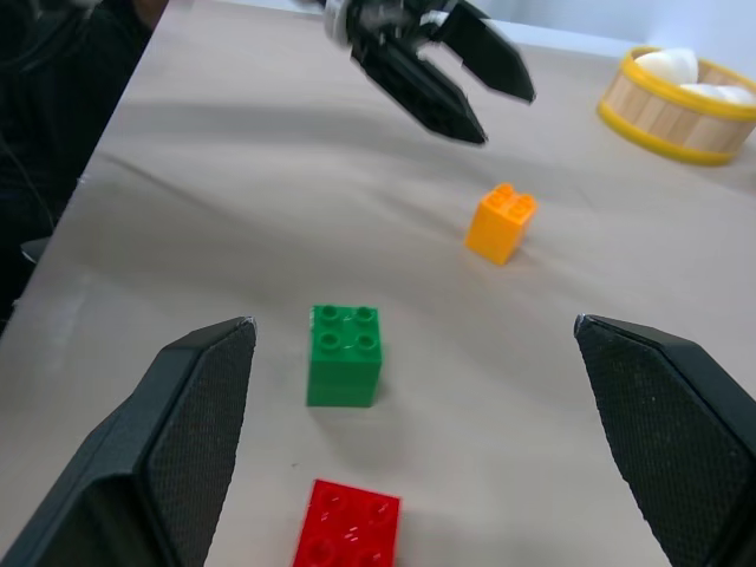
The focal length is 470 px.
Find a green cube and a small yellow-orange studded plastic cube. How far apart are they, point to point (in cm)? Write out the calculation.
Green cube: at (345, 333), depth ≈ 20.4 cm
Small yellow-orange studded plastic cube: at (502, 217), depth ≈ 28.5 cm
Offset across the image ≈ 11.0 cm
Depth offset = 28.5 - 20.4 = 8.1 cm
Total distance = √(offset across the image² + depth offset²) = √(11.0² + 8.1²) = 13.7 cm
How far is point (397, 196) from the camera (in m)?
0.343
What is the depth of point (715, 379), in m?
0.069
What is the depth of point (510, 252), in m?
0.303
